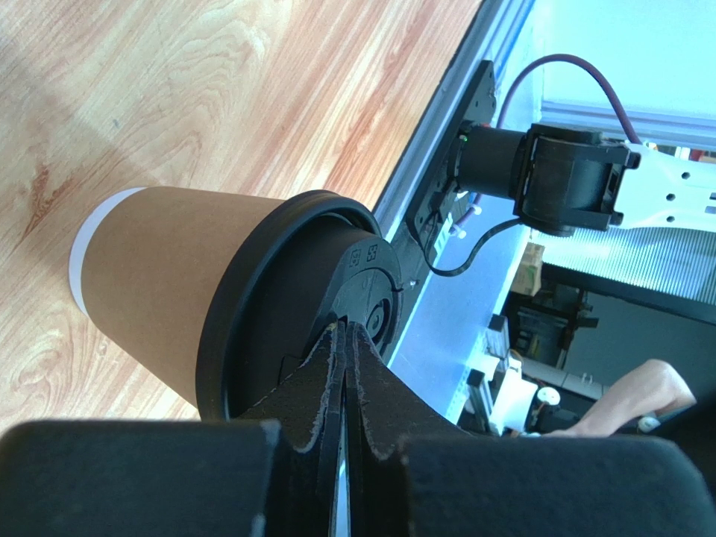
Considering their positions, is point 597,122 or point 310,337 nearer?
point 310,337

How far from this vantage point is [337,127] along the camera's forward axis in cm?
30.2

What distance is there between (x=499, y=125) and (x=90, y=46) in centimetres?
47.9

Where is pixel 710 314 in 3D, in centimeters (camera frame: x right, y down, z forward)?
(279.2, 36.4, 386.6)

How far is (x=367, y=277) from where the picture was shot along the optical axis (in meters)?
0.146

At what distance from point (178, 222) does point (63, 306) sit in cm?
6.8

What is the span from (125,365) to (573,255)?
14.853ft

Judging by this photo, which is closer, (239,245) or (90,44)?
(239,245)

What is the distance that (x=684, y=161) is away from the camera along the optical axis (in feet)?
1.225

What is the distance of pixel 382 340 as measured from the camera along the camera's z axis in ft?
0.564

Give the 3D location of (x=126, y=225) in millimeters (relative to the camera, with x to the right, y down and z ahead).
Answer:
(-77, -14, 158)

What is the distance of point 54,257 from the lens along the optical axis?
0.168 m

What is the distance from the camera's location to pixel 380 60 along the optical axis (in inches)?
12.74

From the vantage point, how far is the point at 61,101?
15.6 cm

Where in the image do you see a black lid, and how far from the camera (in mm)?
(305, 308), 121 mm

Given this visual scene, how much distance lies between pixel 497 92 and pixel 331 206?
0.463 metres

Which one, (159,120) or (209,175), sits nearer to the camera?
(159,120)

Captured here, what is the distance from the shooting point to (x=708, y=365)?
3871 millimetres

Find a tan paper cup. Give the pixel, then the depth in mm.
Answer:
(159, 286), 136 mm
